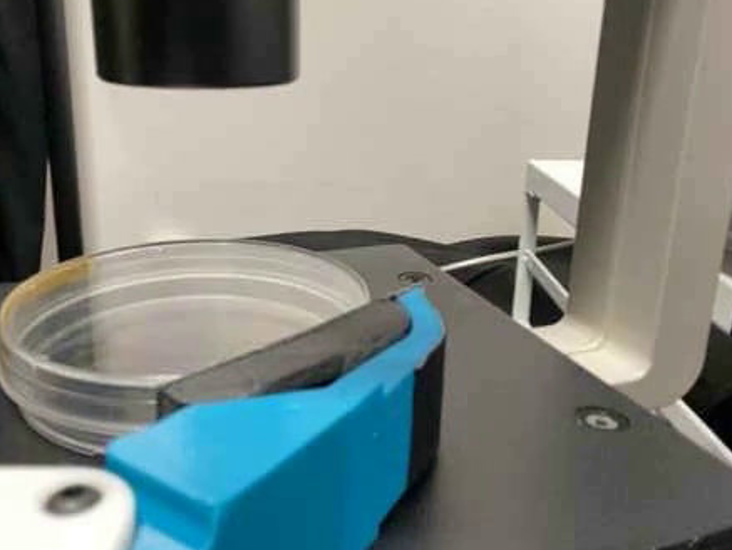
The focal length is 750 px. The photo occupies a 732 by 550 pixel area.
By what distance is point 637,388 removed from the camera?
217mm

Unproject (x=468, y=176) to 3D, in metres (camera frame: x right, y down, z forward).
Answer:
(0.126, -0.121, 0.931)

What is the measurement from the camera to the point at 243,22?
13.6 cm

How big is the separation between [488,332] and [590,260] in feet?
0.14

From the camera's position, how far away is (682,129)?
19.5cm

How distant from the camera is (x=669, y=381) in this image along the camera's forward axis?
0.22 metres

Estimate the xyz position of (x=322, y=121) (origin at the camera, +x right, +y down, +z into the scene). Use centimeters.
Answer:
(-5.1, -18.1, 88.1)

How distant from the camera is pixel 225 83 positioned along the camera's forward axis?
139 millimetres

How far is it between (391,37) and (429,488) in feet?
2.55

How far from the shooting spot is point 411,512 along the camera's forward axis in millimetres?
140

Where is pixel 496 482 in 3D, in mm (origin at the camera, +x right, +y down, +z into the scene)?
(25, 40, 150)

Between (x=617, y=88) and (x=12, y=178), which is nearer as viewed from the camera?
(x=617, y=88)

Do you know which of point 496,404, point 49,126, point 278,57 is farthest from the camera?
point 49,126

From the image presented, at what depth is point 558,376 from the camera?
191 mm

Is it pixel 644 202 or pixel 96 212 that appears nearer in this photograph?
pixel 644 202

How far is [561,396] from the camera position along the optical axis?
0.18m

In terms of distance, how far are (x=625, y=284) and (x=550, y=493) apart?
0.304 ft

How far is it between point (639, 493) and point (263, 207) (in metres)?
0.79

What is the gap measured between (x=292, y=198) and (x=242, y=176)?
0.218 ft

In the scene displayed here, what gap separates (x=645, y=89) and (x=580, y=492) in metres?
0.11

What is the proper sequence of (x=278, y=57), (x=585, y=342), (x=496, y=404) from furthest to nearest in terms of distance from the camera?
1. (x=585, y=342)
2. (x=496, y=404)
3. (x=278, y=57)

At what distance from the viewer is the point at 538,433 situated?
166 millimetres

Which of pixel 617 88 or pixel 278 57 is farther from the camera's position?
pixel 617 88
